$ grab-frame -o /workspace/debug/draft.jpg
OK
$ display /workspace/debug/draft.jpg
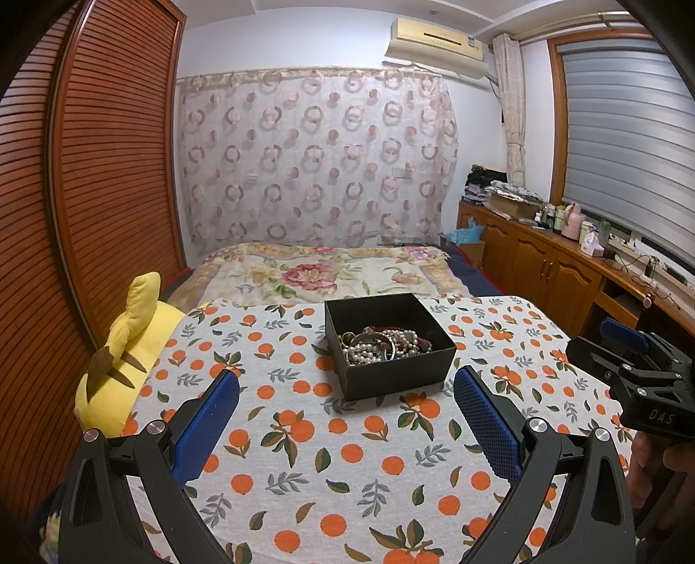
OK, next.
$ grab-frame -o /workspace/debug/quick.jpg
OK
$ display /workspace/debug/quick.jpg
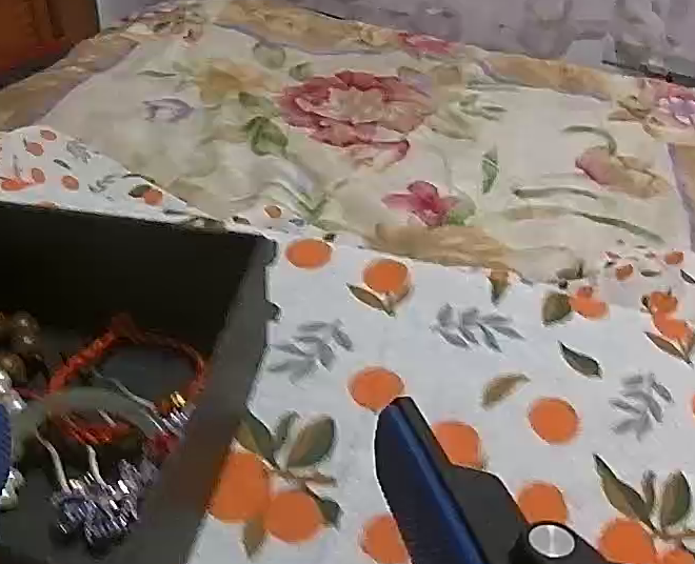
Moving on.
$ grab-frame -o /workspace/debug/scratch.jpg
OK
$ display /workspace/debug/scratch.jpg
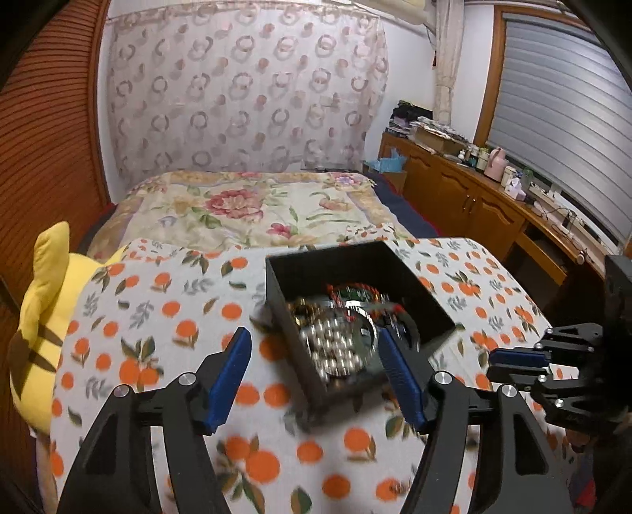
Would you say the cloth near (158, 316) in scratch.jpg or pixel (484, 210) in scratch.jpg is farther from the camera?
Pixel (484, 210) in scratch.jpg
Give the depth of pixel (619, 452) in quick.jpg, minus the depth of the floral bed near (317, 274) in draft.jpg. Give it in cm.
-101.6 centimeters
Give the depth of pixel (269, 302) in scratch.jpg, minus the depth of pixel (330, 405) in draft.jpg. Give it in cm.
-4.2 centimeters
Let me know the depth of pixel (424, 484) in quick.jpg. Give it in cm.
9.9 centimeters
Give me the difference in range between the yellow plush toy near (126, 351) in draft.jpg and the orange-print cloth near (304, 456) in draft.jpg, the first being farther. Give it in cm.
19.5 centimeters
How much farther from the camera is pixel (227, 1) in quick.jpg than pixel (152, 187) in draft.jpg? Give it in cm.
47.3 centimeters
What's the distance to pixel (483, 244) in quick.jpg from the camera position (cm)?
77.1 centimeters
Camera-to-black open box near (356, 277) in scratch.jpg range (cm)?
26.8 centimeters
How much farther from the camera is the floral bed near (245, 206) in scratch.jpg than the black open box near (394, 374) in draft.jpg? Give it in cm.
70.7 centimeters
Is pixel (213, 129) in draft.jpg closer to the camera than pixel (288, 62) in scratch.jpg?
No
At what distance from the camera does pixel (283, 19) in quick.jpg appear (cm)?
129.4 centimeters
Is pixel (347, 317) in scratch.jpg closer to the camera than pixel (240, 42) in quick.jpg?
Yes
